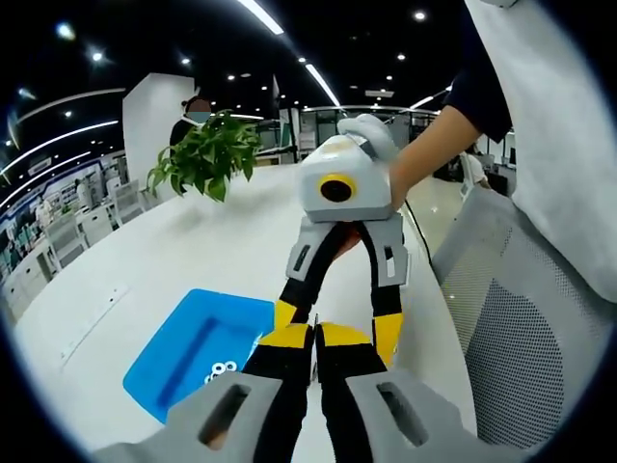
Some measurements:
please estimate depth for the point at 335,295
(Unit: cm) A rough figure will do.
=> Approximately 28 centimetres
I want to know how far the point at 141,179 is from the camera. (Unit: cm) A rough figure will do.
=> Approximately 209 centimetres
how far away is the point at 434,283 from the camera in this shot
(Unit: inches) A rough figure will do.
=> Approximately 11 inches
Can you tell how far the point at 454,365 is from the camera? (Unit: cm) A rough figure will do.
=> Approximately 15 centimetres
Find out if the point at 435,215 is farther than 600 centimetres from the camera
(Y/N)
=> N
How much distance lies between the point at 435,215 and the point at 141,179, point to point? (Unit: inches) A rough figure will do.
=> Approximately 170 inches
